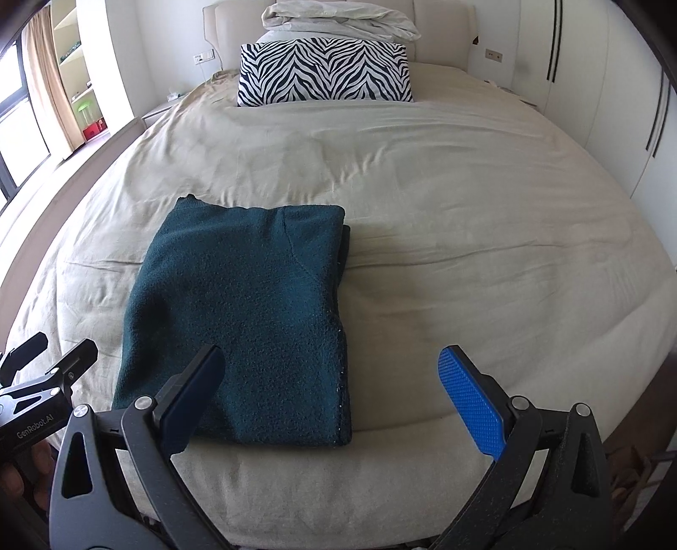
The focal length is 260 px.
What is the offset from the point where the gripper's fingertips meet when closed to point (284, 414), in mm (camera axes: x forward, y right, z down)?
(37, -35, 69)

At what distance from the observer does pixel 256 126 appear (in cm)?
55.6

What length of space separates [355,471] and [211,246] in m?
0.251

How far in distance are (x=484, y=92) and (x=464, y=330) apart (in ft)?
3.979

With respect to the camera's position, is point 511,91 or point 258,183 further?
point 511,91

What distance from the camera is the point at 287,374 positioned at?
18.5 centimetres

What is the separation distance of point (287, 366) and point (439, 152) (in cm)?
46.2

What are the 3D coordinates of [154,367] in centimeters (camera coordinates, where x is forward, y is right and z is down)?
(18.3, -16.0, 8.8)

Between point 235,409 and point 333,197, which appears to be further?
point 333,197

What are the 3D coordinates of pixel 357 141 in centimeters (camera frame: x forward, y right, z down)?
(46.6, 5.0, -25.2)

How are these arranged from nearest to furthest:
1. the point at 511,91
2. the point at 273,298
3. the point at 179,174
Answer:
the point at 273,298 → the point at 179,174 → the point at 511,91

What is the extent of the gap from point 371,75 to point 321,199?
24.58 inches

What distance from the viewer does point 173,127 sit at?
2.162 feet

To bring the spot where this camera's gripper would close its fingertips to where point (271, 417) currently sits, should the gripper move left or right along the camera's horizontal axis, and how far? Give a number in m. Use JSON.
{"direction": "left", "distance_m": 0.045}

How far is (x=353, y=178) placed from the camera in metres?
0.384

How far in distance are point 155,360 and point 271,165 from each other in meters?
0.360

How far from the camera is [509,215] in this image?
0.325m

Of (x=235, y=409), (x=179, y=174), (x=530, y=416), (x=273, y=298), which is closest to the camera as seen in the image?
(x=530, y=416)

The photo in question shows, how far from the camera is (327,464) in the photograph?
6.35 inches

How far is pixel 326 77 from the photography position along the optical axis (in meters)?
0.667

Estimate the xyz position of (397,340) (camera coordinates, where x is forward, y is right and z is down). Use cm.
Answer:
(22.5, 6.0, 6.4)

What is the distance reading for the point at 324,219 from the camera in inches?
10.65

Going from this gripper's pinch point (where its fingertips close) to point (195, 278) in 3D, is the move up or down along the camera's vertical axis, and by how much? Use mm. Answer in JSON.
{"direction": "up", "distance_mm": 28}

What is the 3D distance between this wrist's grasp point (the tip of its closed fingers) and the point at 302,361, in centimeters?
7.4

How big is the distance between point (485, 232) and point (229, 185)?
397 mm

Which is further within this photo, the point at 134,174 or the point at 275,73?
the point at 275,73

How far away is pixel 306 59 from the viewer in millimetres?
642
